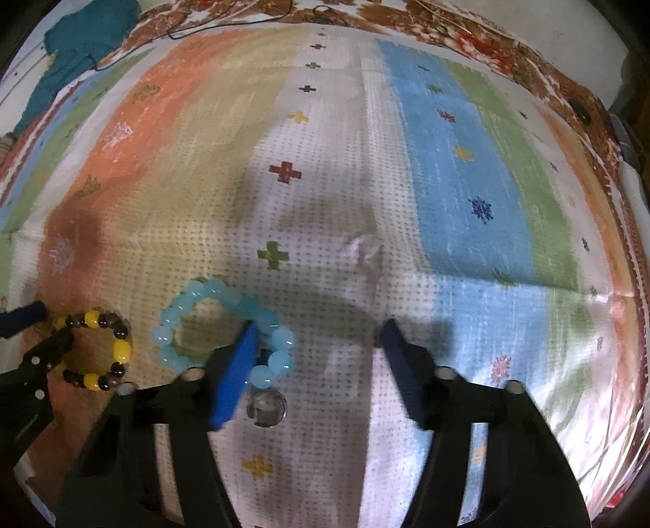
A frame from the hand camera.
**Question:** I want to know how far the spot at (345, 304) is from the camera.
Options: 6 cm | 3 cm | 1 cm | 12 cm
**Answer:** 12 cm

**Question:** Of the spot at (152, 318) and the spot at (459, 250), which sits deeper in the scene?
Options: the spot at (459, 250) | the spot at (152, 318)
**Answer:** the spot at (459, 250)

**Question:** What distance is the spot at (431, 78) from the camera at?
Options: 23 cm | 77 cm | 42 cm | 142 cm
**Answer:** 23 cm

